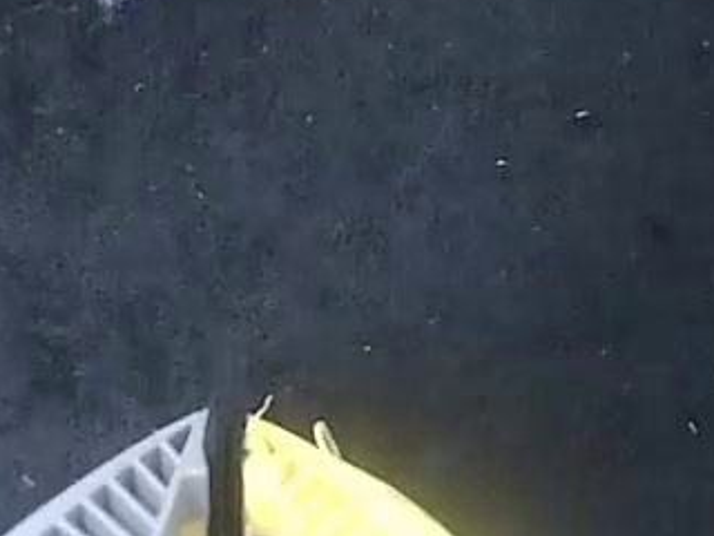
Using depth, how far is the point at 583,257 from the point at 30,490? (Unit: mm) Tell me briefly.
The distance of the point at 583,257 from the point at 30,490 is about 85 mm.
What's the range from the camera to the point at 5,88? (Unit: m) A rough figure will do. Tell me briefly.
Measured from the camera, the point at 5,88 is 0.15 m away.
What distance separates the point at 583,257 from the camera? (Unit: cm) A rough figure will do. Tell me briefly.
Seen from the camera, the point at 583,257 lies at a depth of 15 cm.
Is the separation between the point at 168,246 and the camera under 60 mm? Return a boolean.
false
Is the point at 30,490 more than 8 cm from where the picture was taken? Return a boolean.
true
